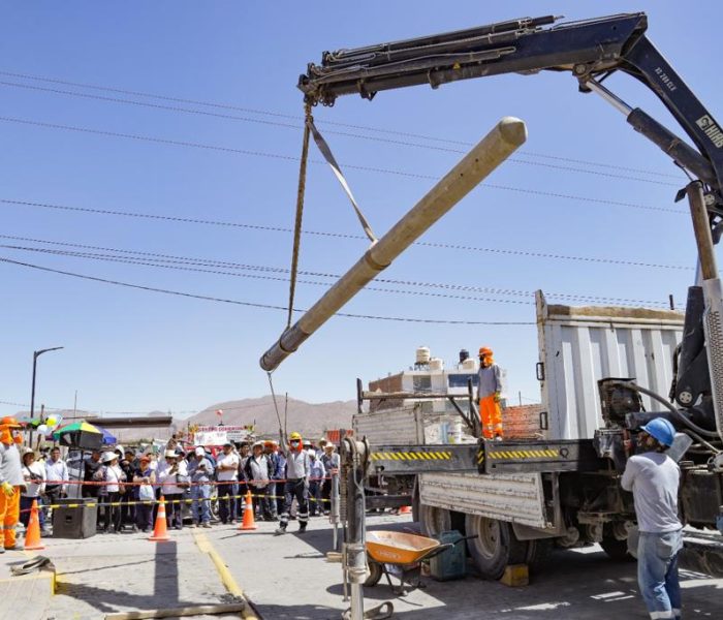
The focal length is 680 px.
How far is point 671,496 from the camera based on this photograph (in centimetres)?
537

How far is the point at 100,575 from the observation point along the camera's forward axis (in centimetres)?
854

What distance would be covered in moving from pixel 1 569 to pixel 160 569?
2130mm

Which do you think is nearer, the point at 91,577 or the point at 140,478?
the point at 91,577

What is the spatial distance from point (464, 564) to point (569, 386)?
2.40 m

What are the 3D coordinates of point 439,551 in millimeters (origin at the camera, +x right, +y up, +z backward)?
(804, -2488, -6988)

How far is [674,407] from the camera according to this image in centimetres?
620

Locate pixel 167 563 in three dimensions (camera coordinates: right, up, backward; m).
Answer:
(-2.69, -3.52, -9.40)

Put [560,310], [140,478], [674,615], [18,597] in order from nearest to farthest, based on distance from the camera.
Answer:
[674,615]
[18,597]
[560,310]
[140,478]

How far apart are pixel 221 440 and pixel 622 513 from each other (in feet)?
94.8

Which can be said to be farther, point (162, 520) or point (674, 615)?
point (162, 520)

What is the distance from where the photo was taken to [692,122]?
659cm

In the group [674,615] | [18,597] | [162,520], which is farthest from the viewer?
[162,520]

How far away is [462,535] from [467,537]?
14.6 inches

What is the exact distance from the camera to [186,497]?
49.3 ft

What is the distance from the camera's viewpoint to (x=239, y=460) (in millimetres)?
15508

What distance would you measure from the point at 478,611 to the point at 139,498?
9.45 meters

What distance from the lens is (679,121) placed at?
672cm

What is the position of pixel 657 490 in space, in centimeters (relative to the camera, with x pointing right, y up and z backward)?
(234, -142, -535)

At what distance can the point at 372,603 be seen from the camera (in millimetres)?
6824

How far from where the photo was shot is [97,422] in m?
32.2

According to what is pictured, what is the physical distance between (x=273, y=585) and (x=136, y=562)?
9.06 ft
